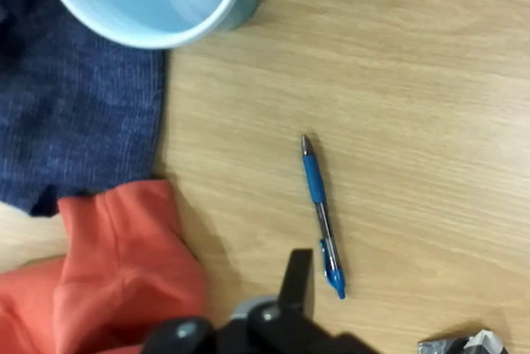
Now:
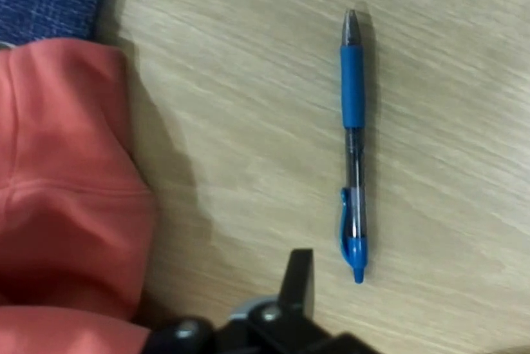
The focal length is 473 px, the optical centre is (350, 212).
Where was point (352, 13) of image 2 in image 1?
[305, 135]
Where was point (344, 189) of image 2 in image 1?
[321, 240]
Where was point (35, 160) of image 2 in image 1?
[131, 257]
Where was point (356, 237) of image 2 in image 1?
[334, 269]
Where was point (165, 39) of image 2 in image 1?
[194, 168]
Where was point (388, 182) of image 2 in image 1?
[348, 231]
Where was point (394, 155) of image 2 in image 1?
[348, 213]
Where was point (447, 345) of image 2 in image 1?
[411, 331]
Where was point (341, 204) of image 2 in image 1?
[321, 250]
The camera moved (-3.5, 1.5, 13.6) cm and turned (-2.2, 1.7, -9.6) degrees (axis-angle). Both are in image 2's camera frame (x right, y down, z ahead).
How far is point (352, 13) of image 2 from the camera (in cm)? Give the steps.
Same point in image 1: (305, 135)
Lens distortion: small
With the camera's turn undone = (305, 135) rotated by (2.2, -1.7, 9.6) degrees = (306, 108)
Shift in y = 108 - 13 = 95 px
Pixels from centre = 108 - 212 = -104 px
Depth = (focal length * move down - pixels from centre * move ahead) / shift = (473 * 1.5 - (-104) * 13.6) / 95 = (709.5 - (-1414.4)) / 95 = 2123.9 / 95 = 22.4 cm
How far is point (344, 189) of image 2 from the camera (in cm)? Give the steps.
Same point in image 1: (321, 240)
Lens distortion: small
With the camera's turn undone = (321, 240) rotated by (2.2, -1.7, 9.6) degrees = (304, 216)
Shift in x = 304 - 344 = -40 px
Pixels from centre = 304 - 350 = -46 px
Depth = (focal length * move right - pixels from centre * move ahead) / shift = (473 * (-3.5) - (-46) * 13.6) / (-40) = (-1655.5 - (-625.6)) / (-40) = -1029.9 / (-40) = 25.7 cm
